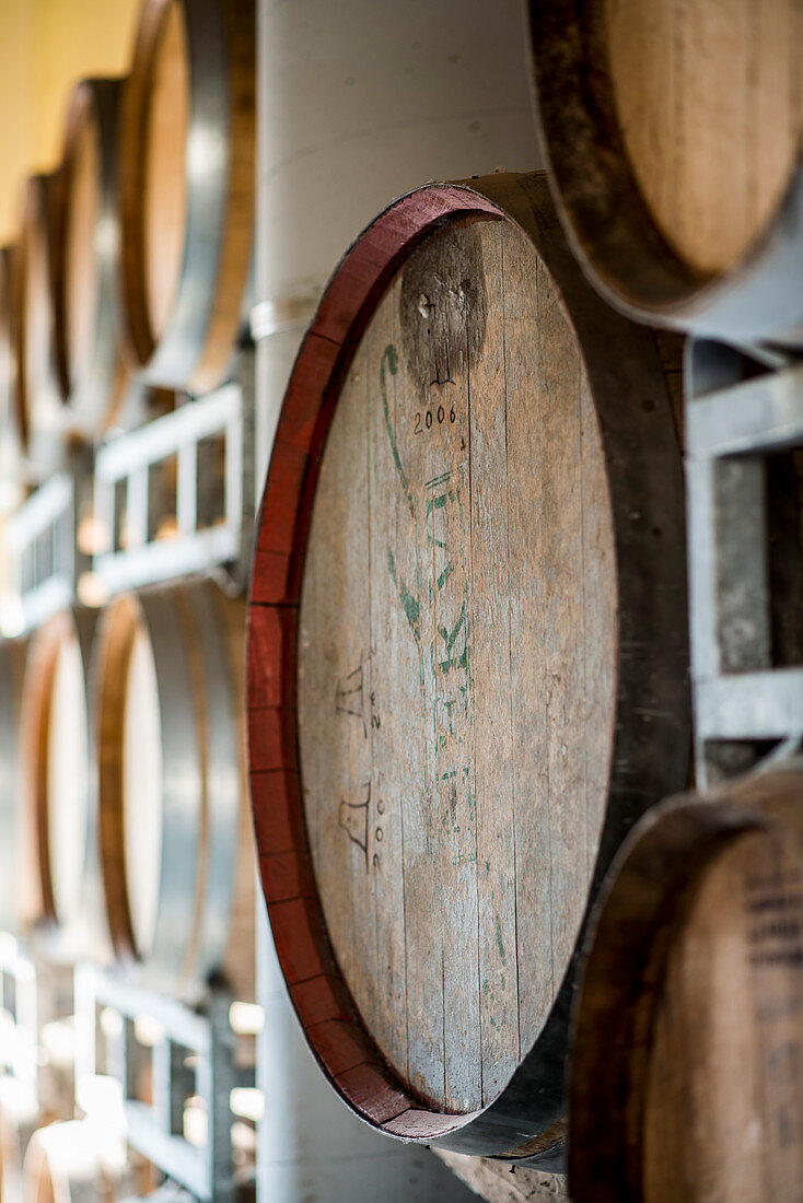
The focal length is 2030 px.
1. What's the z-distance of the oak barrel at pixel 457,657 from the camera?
Approximately 1206 millimeters
